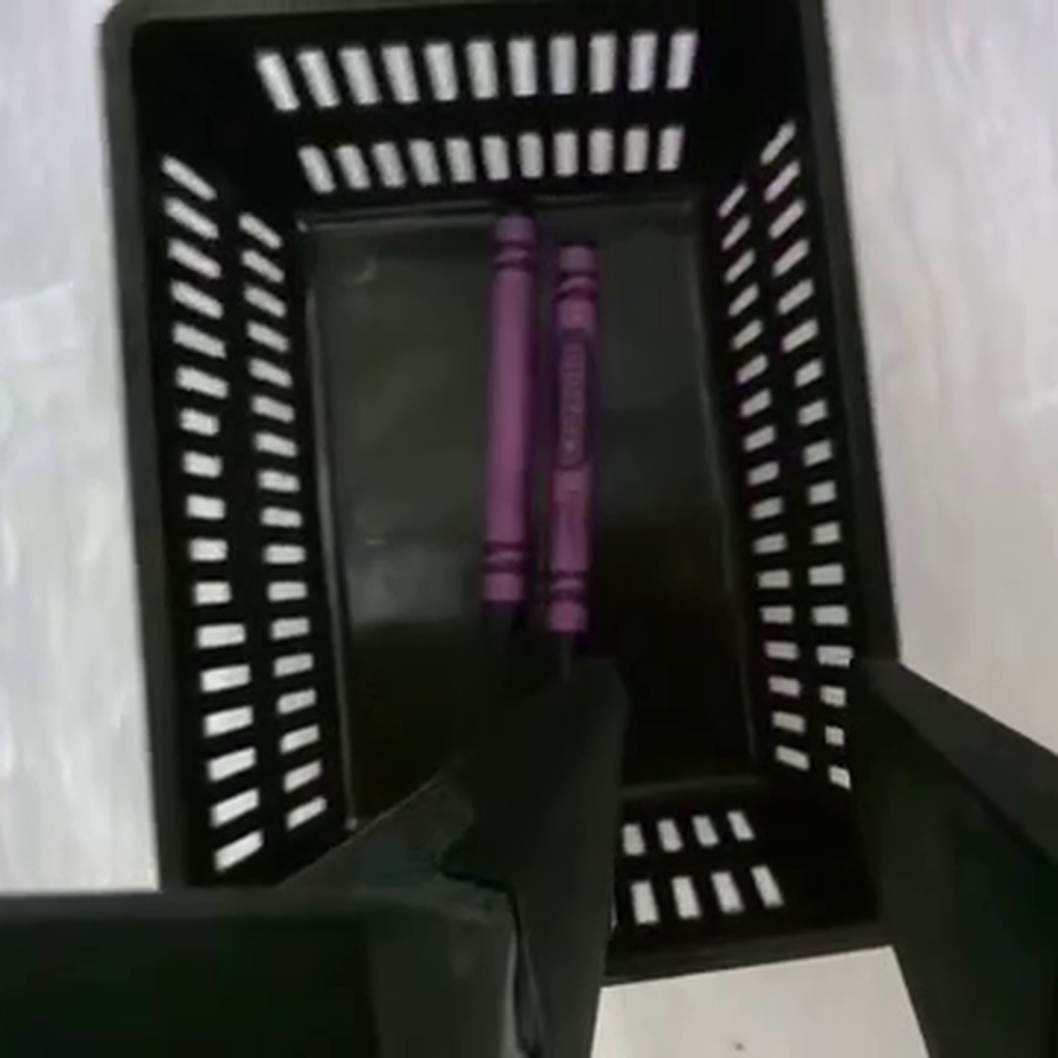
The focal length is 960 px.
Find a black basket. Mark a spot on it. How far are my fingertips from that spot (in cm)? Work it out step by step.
Where the fingertips would meet: pixel (734, 705), depth ≈ 11.0 cm
Black basket: pixel (333, 130), depth ≈ 17.1 cm
Ahead = object depth − fingertip depth = 17.1 − 11.0 = 6.1 cm
Right of the fingertips ≈ -6.7 cm
Down from the fingertips ≈ -9.3 cm
Straight-line distance = √(ahead² + right² + down²) = √(6.1² + (-6.7)² + (-9.3)²) = 13.0 cm
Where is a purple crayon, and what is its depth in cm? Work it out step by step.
Location: (515, 245)
Edges: (503, 621), (516, 216)
Size in the image = √((516 − 503)² + (621 − 216)²) = 405 px
Actual size ≈ 8.3 cm
Distance from the camera = focal length × actual size ÷ size in the image = 960 × 8.3 ÷ 405 = 19.7 cm
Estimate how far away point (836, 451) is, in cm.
15.4
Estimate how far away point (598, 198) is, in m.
0.199
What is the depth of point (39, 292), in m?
0.192
